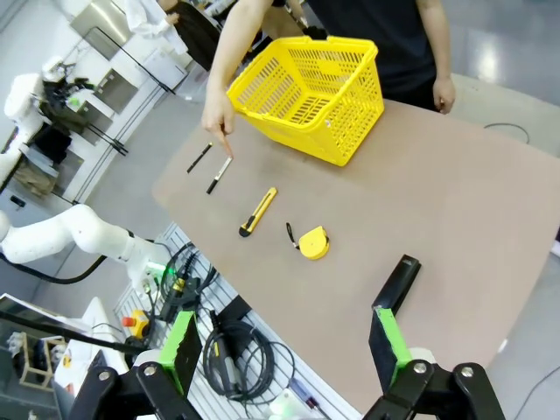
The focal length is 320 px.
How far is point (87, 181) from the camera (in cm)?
387.8
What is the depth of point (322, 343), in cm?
55.8
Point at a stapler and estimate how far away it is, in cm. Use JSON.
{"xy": [398, 282], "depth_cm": 49.7}
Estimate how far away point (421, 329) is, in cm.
47.5
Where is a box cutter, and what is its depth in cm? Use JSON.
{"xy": [258, 213], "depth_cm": 78.0}
